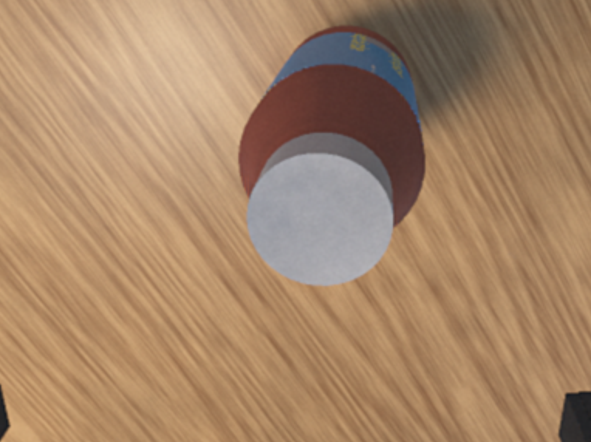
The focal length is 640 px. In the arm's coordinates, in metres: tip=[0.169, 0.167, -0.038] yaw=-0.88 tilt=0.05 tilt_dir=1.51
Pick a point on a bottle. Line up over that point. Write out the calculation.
Bottle: at (333, 156)
Going straight down, the gripper lands at: (317, 246)
Offset right in the picture ≈ 0.006 m
Offset up in the picture ≈ 0.038 m
Picture right, in the arm's axes = (cos(yaw), sin(yaw)) = (cos(-0.88), sin(-0.88)) = (0.637, -0.771)
Picture up, in the arm's axes = (-sin(yaw), cos(yaw)) = (0.771, 0.637)
Move = offset right × picture right + offset up × picture up = 0.006 × (0.637, -0.771) + 0.038 × (0.771, 0.637) = (0.033, 0.020) m
Goal = tip + move = (0.169, 0.167) + (0.033, 0.020) = (0.202, 0.187) m
Distance to move = √(0.033² + 0.020²) = 0.039 m
Lined up before moving (within 0.02 m)? 0.039 ≥ 0.02, so no
